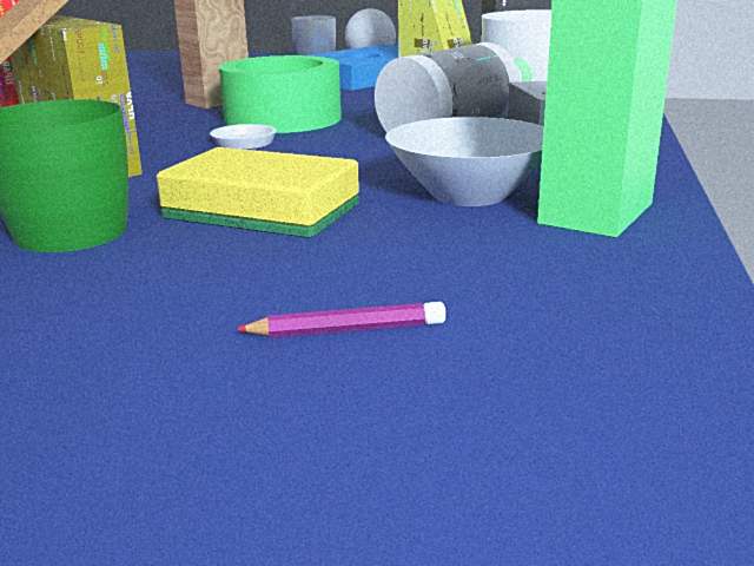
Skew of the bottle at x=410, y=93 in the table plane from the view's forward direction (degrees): 44
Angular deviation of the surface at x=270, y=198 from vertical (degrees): 0
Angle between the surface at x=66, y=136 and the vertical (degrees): 1
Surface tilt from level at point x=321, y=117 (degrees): 90
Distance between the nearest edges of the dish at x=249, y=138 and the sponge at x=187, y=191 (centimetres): 9.8
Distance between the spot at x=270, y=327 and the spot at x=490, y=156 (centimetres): 25.1
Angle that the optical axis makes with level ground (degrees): 24
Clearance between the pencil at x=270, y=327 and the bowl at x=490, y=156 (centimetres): 12.7
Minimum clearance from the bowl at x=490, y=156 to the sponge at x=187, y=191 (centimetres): 2.2
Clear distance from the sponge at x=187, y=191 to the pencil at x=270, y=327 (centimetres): 10.8
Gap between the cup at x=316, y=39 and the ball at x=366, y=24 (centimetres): 2.7
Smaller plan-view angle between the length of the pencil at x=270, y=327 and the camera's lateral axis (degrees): 8
